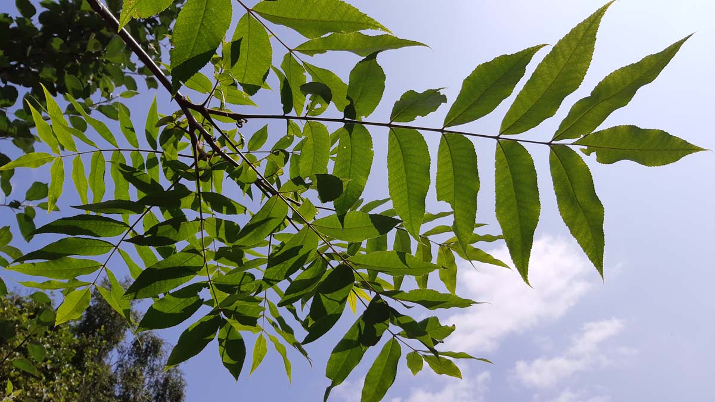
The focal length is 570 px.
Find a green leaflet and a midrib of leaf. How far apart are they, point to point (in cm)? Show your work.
Green leaflet: at (516, 201), depth ~ 36.7 cm
Midrib of leaf: at (555, 78), depth ~ 35.9 cm
Gap across the image ~ 8.1 cm
Depth gap = 36.7 - 35.9 = 0.8 cm
Straight-line distance = sqrt(gap across the image**2 + depth gap**2) = sqrt(8.1**2 + 0.8**2) = 8.1 cm
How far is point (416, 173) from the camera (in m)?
0.382
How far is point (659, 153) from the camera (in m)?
0.365
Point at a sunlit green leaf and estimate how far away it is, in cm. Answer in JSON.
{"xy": [614, 93], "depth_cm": 35.9}
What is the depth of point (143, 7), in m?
0.305
